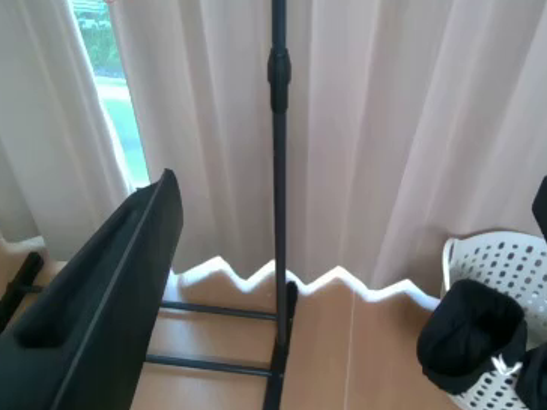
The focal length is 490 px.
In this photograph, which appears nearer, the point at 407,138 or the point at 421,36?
the point at 421,36

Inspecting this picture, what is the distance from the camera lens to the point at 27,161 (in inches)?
48.20

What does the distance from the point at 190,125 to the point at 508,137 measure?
0.672 metres

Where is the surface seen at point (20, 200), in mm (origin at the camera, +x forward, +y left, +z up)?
(1397, 676, 11)

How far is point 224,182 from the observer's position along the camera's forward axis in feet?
3.828

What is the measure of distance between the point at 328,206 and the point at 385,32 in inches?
18.03

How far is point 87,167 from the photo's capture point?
126.0 cm

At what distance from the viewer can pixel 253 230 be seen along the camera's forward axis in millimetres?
1306

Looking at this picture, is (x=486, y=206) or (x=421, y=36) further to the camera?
(x=486, y=206)

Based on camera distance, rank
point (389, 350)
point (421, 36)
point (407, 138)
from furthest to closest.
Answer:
point (389, 350)
point (407, 138)
point (421, 36)

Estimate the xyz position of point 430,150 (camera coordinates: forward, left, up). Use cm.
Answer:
(101.6, -33.6, 11.4)

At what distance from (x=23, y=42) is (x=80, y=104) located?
153mm

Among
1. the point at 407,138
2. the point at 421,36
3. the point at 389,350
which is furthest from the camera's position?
the point at 389,350

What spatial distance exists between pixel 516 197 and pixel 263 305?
727 mm

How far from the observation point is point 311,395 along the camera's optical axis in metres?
1.197

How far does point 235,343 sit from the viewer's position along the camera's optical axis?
4.276 ft

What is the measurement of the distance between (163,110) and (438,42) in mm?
568

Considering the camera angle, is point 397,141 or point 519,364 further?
point 397,141

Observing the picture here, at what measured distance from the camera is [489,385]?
38.88 inches

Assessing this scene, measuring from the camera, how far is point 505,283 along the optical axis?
123.3 centimetres

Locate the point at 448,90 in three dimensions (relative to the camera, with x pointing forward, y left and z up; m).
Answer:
(0.907, -0.335, 0.217)

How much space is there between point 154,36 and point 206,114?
7.20 inches

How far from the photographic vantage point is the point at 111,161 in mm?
1189
